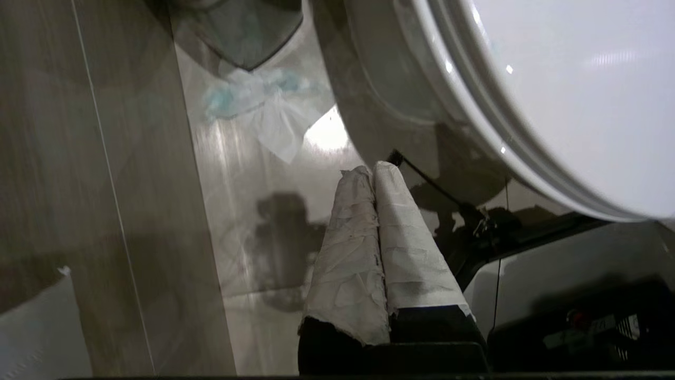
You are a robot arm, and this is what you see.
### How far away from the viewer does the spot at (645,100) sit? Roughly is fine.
24 centimeters.

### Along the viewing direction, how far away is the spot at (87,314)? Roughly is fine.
33 centimeters.

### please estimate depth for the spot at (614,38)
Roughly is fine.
23 centimeters.

